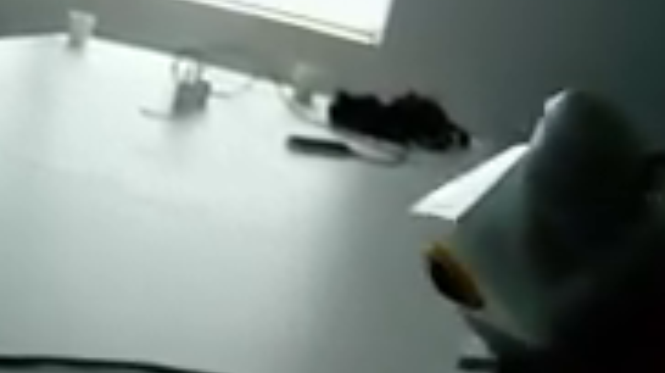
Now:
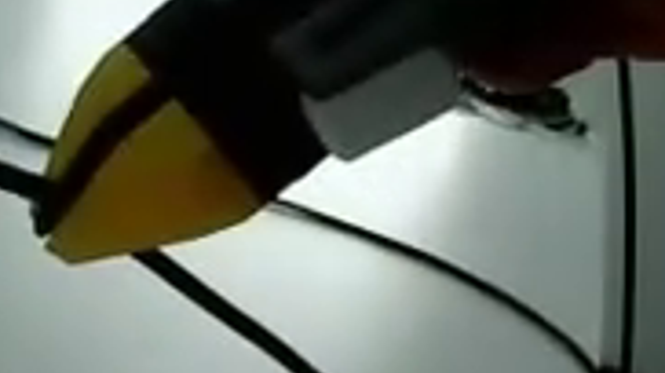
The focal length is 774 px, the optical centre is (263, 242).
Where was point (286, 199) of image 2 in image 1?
[153, 345]
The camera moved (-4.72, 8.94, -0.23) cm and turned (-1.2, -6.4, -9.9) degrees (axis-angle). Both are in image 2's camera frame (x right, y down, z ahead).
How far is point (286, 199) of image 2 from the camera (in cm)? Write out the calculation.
Match in image 1: (153, 345)
Lens distortion: small
Corrected for the turn = (153, 345) rotated by (1.2, 6.4, 9.9) degrees = (225, 315)
Disparity in y = 315 − 199 = 116 px
Pixels from centre = 315 − 242 = 73 px
Depth = (focal length × move down − pixels from centre × move ahead) ÷ disparity = (774 × 8.94 − 73 × (-0.23)) ÷ 116 = (6919.56 − (-16.79)) ÷ 116 = 6936.35 ÷ 116 = 59.8 cm
